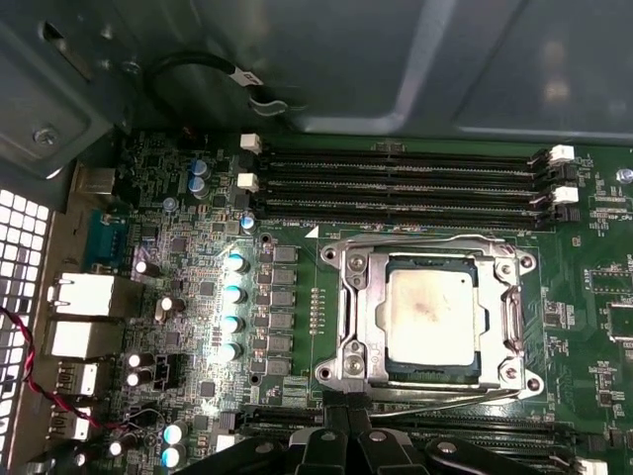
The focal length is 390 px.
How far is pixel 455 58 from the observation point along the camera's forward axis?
0.15 metres

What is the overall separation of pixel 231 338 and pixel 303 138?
107mm

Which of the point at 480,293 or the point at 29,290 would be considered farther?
the point at 480,293

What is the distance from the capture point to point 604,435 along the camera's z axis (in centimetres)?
17.1

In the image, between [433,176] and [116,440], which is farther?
[433,176]

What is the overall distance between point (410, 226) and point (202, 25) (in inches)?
4.87

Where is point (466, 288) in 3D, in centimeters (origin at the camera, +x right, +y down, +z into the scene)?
(6.8, 2.1, 17.8)

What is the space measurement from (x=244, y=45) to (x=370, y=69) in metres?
0.05

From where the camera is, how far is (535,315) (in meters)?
0.18

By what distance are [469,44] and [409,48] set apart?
2.1 cm

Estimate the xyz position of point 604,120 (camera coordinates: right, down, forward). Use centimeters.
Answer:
(13.5, -5.7, 18.1)

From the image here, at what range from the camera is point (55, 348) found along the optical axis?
15.7cm

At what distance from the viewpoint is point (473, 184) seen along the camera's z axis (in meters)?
0.19

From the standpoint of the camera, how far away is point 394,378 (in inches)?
6.98

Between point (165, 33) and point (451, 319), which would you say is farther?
point (451, 319)

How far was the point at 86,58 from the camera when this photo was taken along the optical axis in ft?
0.44

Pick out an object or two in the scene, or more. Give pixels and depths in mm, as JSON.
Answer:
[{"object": "cpu cover", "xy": [361, 312], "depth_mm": 179}]

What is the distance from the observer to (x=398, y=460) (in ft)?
0.30
